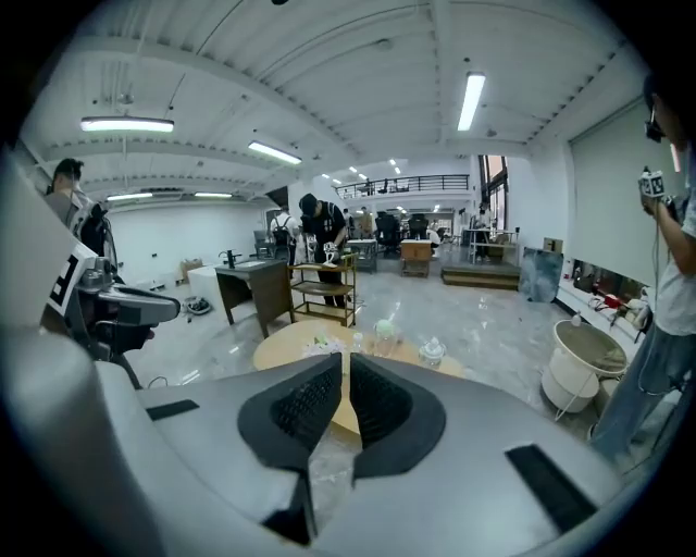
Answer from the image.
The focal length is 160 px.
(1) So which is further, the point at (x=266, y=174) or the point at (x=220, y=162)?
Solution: The point at (x=266, y=174).
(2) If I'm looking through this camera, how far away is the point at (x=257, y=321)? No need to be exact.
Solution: ~190 cm.
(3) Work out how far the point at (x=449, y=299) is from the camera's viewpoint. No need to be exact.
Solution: ~216 cm.
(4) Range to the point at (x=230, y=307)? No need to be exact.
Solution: ~174 cm.
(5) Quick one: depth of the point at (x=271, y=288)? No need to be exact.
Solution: ~151 cm.
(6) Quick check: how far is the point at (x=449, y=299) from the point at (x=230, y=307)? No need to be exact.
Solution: ~296 cm.
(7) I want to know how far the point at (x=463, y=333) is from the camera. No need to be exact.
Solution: ~140 cm.
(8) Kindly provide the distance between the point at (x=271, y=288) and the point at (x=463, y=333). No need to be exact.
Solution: ~197 cm.
